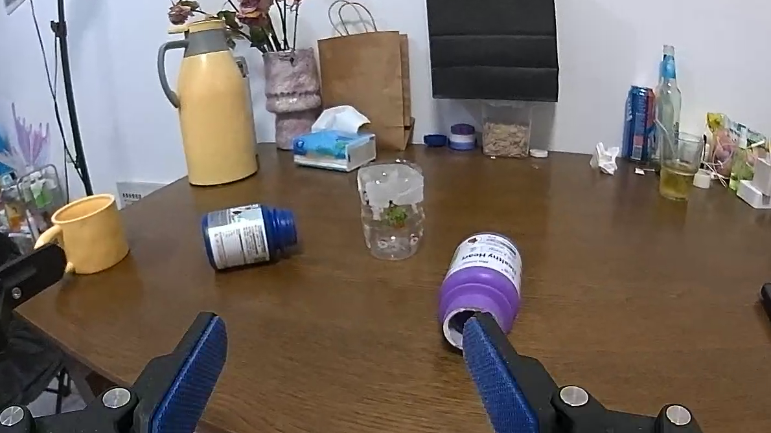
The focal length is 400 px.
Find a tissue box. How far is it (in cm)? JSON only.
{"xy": [324, 149], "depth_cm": 74.0}
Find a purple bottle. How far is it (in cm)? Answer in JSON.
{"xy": [482, 280], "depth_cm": 26.7}
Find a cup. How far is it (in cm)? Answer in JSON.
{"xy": [86, 228], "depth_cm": 41.3}
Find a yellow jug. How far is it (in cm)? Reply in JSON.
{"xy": [216, 120], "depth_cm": 68.3}
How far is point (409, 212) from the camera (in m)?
0.397
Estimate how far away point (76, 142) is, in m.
0.917
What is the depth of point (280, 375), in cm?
27.5
